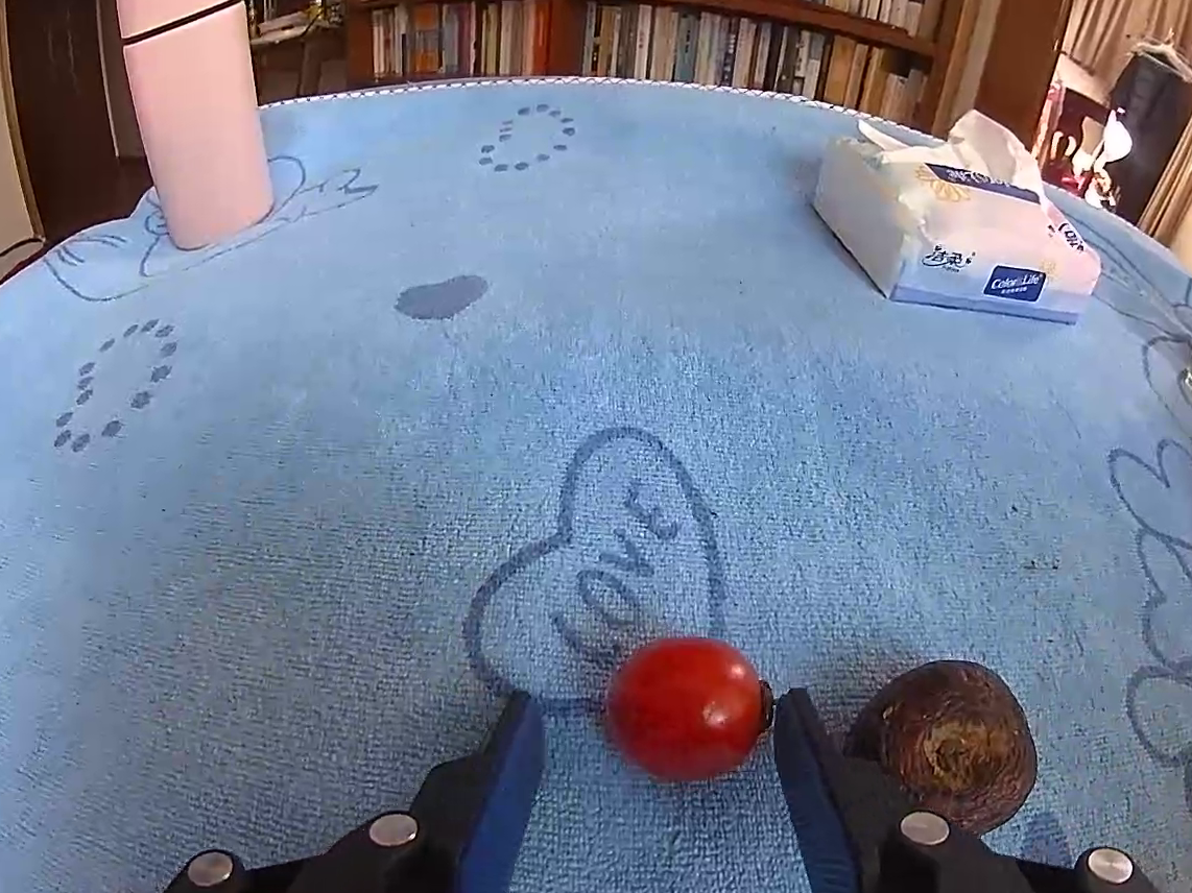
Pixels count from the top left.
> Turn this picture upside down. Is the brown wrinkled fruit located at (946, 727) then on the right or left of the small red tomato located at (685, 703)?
left
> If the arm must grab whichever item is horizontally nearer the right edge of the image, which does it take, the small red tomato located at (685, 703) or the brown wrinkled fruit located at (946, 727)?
the brown wrinkled fruit
